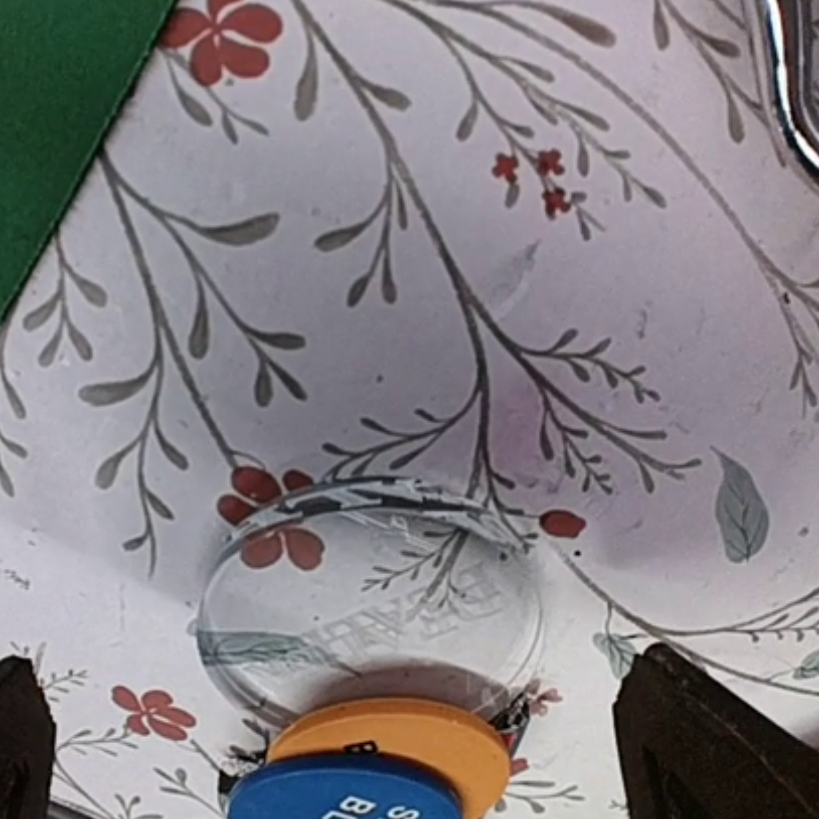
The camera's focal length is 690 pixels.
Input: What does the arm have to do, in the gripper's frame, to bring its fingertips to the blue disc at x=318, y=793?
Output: 0.003 meters left, 0.037 meters down and 0.003 meters forward to reach the blue disc at x=318, y=793.
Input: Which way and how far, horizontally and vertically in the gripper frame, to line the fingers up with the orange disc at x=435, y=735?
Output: The alignment correction needed for the orange disc at x=435, y=735 in the gripper's own frame is 0.019 meters right and 0.023 meters down.
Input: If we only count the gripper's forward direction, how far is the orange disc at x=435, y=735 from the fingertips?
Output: Around 0.007 meters to go.
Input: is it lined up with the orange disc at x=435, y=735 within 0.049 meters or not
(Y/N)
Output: Y
